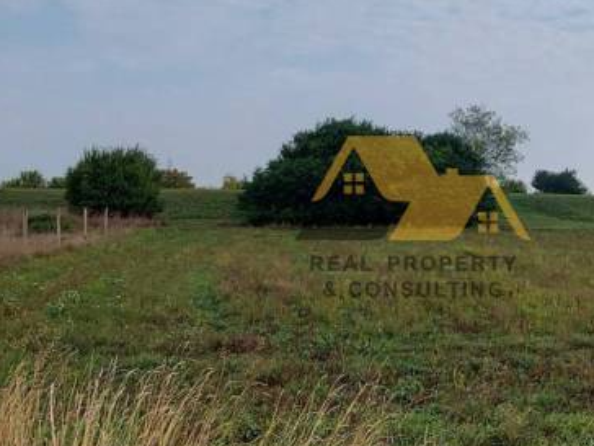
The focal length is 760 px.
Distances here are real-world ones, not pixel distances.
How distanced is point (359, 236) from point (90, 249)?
11379 mm

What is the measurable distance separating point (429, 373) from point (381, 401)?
116 cm

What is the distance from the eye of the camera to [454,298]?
10.9 m

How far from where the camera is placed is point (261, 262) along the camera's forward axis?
58.6ft

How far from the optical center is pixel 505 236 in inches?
1115

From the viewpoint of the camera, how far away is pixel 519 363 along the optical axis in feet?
22.0

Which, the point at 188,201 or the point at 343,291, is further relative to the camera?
the point at 188,201

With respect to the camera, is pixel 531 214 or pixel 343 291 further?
pixel 531 214

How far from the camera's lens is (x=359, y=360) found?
6979 mm

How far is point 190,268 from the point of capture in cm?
1678

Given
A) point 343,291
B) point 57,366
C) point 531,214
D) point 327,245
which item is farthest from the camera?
point 531,214

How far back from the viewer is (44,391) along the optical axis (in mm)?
5062

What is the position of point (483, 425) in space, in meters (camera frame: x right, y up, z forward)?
(1.22, -1.31, 4.74)

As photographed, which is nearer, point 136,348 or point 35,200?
point 136,348

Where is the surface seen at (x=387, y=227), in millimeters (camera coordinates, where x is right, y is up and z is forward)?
(4311, -259, 34504)

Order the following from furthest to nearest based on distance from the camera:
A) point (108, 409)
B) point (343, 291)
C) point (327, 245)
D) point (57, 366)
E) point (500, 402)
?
point (327, 245)
point (343, 291)
point (57, 366)
point (500, 402)
point (108, 409)

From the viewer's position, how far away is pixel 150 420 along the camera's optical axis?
330 cm

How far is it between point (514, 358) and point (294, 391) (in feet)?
7.93

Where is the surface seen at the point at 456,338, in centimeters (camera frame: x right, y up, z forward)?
(174, -125, 795)

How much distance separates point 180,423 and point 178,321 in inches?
242

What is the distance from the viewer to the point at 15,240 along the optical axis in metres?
19.8

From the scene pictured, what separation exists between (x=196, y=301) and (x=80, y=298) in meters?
1.64

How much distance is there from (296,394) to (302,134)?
36.6 meters
